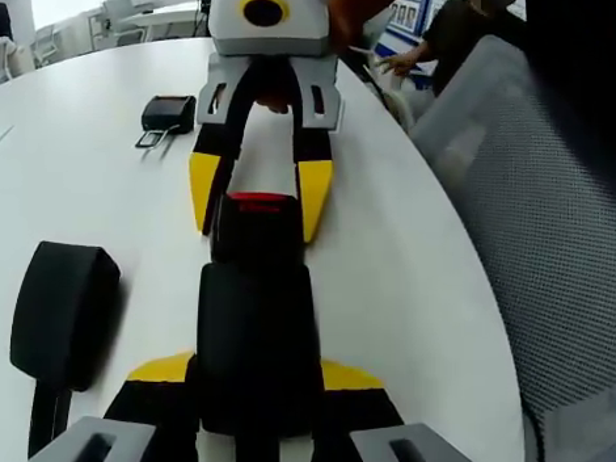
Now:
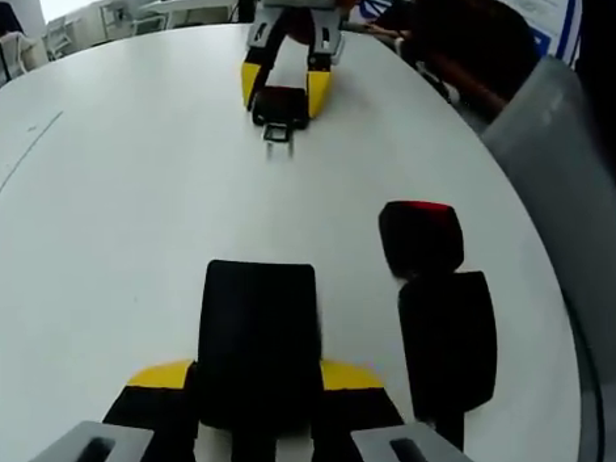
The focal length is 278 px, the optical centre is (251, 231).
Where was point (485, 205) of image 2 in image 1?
[385, 197]
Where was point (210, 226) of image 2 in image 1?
[77, 215]
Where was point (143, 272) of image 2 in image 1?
[24, 250]
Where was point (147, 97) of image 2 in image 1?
[78, 109]
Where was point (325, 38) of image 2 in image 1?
moved
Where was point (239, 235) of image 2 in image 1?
[93, 222]
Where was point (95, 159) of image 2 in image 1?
[23, 163]
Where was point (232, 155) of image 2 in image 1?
[117, 157]
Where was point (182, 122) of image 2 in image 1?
[93, 131]
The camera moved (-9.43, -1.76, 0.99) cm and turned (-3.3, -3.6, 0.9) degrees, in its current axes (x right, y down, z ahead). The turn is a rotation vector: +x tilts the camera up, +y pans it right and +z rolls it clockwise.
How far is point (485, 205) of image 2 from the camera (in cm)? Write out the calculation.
Same point in image 1: (385, 197)
Lens distortion: too large to triangulate
Depth by eye ~ 18.8 cm
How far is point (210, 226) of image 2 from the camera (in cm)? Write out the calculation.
Same point in image 1: (77, 215)
Lens distortion: too large to triangulate
Depth by eye ~ 17.7 cm
